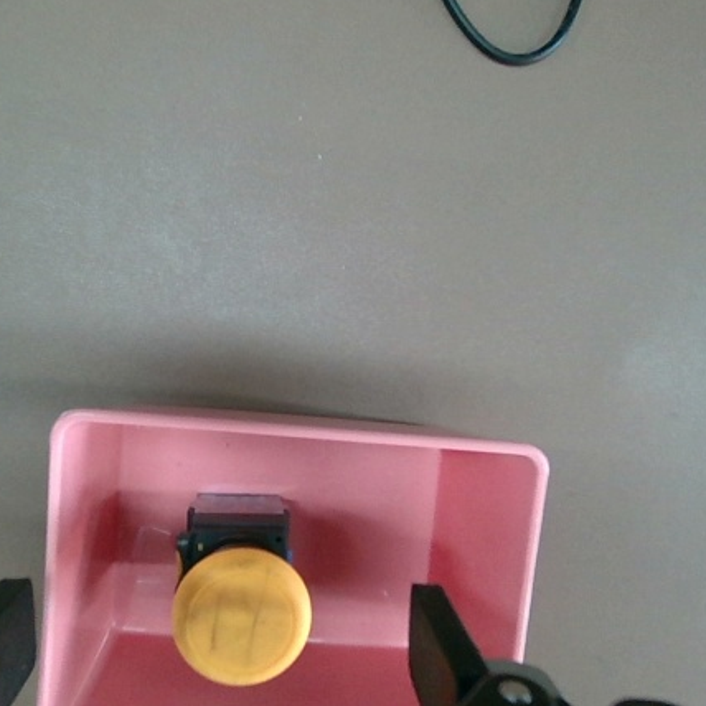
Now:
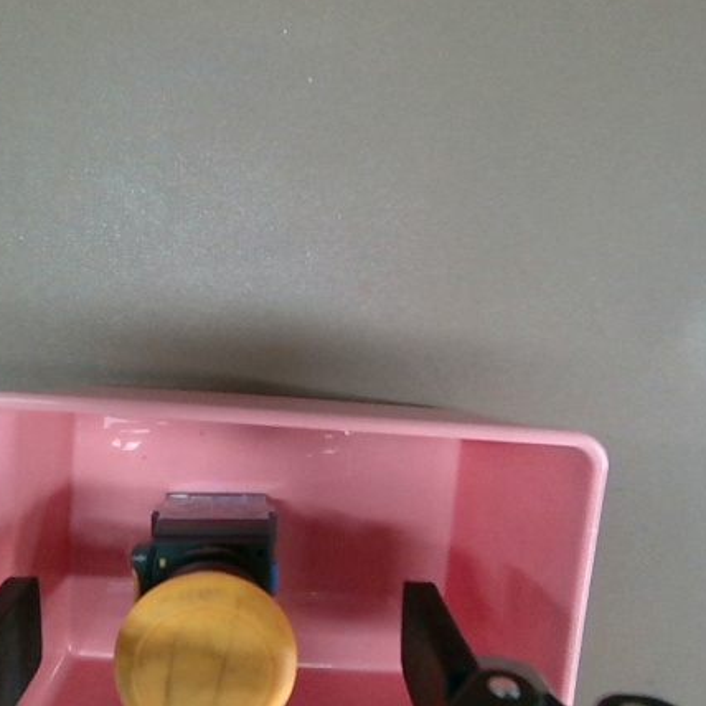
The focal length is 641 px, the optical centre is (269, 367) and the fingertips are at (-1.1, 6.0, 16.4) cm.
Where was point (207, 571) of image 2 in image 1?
[241, 548]
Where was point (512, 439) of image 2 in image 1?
[481, 449]
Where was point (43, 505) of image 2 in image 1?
[100, 503]
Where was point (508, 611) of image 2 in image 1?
[476, 590]
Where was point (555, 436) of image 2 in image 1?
[514, 447]
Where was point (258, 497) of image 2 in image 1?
[273, 497]
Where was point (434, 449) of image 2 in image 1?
[419, 457]
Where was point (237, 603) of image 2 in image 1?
[267, 571]
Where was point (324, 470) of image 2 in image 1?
[328, 476]
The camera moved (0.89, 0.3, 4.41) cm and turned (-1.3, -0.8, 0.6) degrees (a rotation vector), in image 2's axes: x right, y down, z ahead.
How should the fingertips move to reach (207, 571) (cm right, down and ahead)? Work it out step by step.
Match in image 1: (241, 548)
Lens distortion: small
With the camera's turn undone = (241, 548) rotated by (1.3, 0.8, -0.6) degrees = (252, 533)
Shift in x = 252 - 207 = 45 px
Pixels from centre = 252 - 269 = -17 px
Depth = (focal length · move right - pixels from centre · move ahead) / shift = (641 · 0.89 - (-17) · 4.41) / 45 = (570.49 - (-74.97)) / 45 = 645.46 / 45 = 14.3 cm
Right of the camera = (x - centre x) · depth / focal length = (207 - 269) · 14.3 / 641 = -1.4 cm
Down from the camera = (y - centre y) · depth / focal length = (571 - 367) · 14.3 / 641 = 4.6 cm
Offset = (right, down, depth) - fingertips = (-1.4, 4.6, 14.3) - (-1.1, 6.0, 16.4) = (-0.3, -1.4, -2.1) cm
Between the fingers? maybe
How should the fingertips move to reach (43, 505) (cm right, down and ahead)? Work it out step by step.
Match in image 1: (100, 503)
Lens distortion: small
With the camera's turn undone = (100, 503) rotated by (1.3, 0.8, -0.6) degrees = (112, 489)
Shift in x = 112 - 43 = 69 px
Pixels from centre = 112 - 269 = -157 px
Depth = (focal length · move right - pixels from centre · move ahead) / shift = (641 · 0.89 - (-157) · 4.41) / 69 = (570.49 - (-692.37)) / 69 = 1262.86 / 69 = 18.3 cm
Right of the camera = (x - centre x) · depth / focal length = (43 - 269) · 18.3 / 641 = -6.5 cm
Down from the camera = (y - centre y) · depth / focal length = (505 - 367) · 18.3 / 641 = 3.9 cm
Offset = (right, down, depth) - fingertips = (-6.5, 3.9, 18.3) - (-1.1, 6.0, 16.4) = (-5.4, -2.1, 1.9) cm
Between the fingers? no
